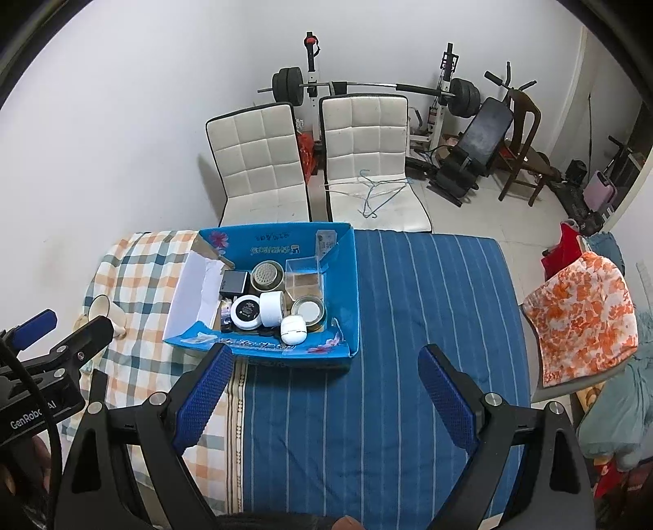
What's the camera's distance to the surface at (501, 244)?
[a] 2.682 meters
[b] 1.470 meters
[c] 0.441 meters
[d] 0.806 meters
b
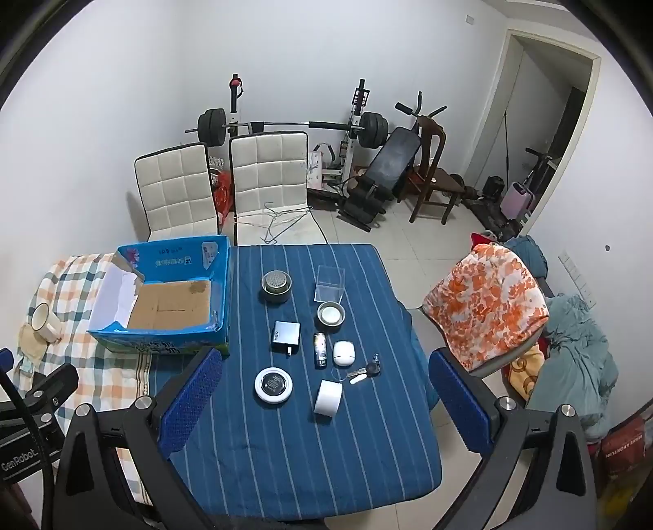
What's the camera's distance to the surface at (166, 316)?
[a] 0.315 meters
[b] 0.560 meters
b
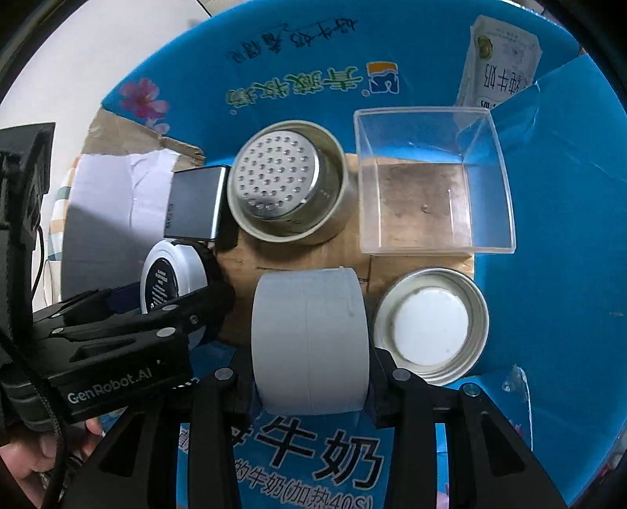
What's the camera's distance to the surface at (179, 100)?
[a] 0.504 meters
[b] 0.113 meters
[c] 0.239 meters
b
